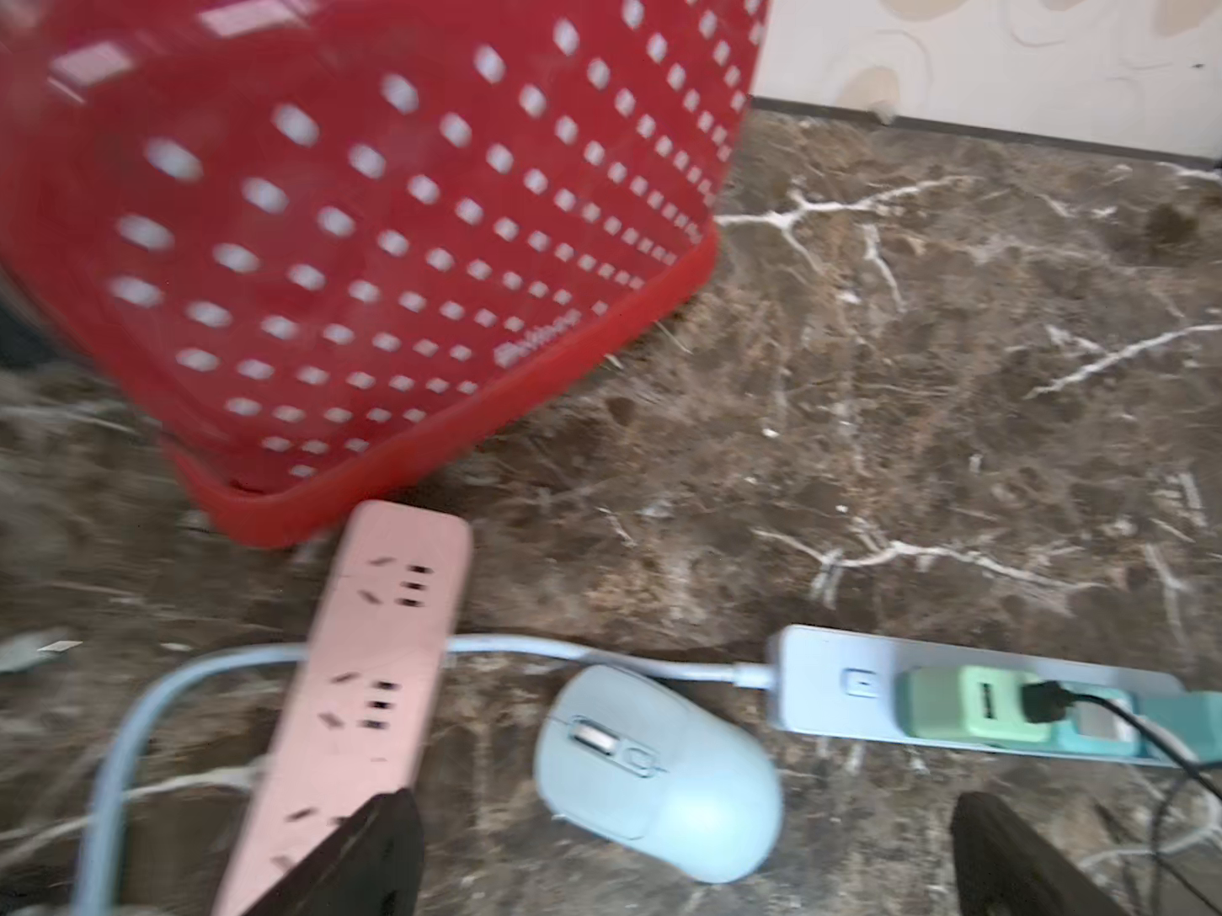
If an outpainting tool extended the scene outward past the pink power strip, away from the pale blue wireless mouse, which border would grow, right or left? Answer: left
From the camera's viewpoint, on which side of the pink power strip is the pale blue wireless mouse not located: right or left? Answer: left
